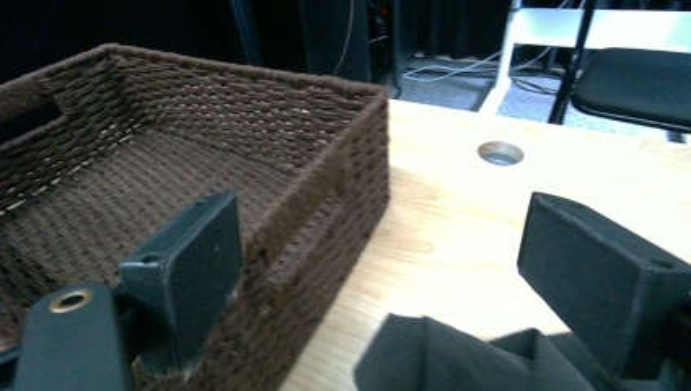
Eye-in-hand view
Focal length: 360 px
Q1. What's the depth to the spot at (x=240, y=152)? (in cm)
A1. 42.9 cm.

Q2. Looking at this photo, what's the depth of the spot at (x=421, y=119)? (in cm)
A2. 47.1 cm.

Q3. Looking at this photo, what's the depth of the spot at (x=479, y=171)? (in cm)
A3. 37.7 cm.

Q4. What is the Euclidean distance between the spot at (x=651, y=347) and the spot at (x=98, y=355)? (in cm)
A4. 9.1 cm.

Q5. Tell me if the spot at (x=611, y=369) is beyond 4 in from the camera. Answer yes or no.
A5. No.

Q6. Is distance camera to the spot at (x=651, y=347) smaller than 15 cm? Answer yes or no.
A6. Yes.

